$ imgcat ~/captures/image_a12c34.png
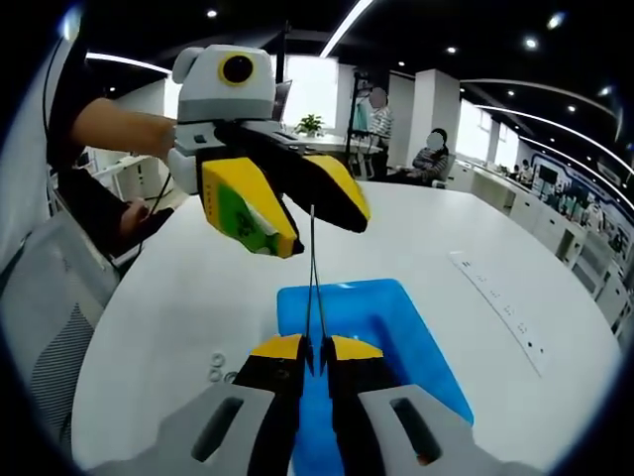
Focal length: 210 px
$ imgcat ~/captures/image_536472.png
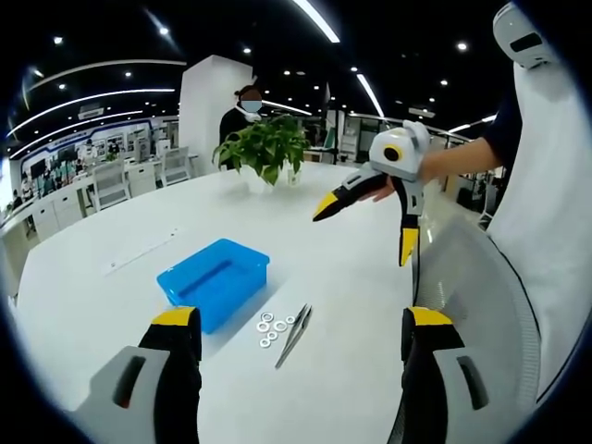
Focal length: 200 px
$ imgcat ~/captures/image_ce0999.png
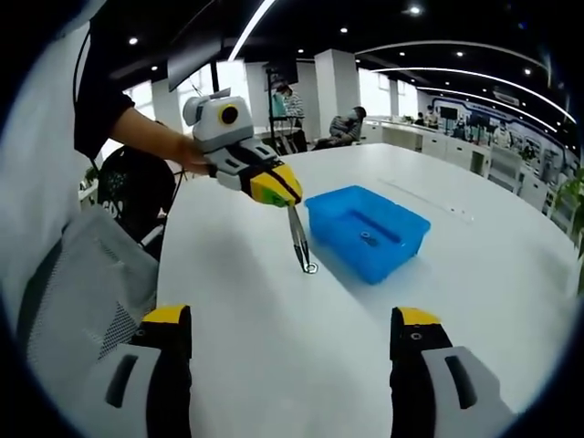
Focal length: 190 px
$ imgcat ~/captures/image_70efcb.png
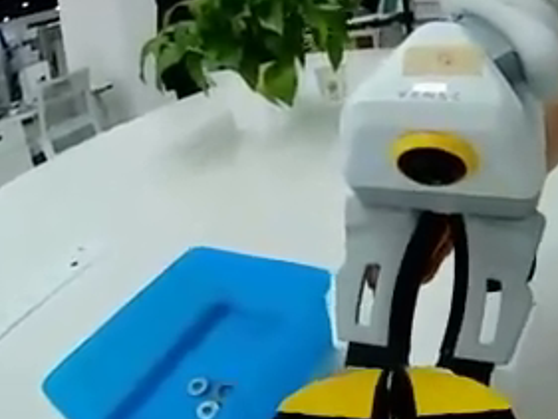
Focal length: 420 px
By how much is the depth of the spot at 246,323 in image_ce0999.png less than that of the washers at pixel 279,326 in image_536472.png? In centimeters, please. 7.0 cm
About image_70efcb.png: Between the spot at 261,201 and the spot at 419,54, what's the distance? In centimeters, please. 38.6 cm
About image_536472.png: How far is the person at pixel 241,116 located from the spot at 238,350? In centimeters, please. 170.0 cm
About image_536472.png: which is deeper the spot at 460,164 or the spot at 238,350 the spot at 460,164
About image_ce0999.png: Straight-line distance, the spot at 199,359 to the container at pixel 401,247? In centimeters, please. 24.9 cm
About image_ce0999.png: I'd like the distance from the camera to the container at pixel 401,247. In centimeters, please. 19.2 cm
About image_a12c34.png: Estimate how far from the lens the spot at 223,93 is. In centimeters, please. 10.8 cm
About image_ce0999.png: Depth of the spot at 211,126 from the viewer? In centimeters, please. 19.2 cm
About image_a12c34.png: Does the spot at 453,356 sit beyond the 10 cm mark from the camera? yes
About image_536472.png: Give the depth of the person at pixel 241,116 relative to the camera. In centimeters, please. 144.9 cm
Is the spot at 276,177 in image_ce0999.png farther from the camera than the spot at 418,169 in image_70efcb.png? yes
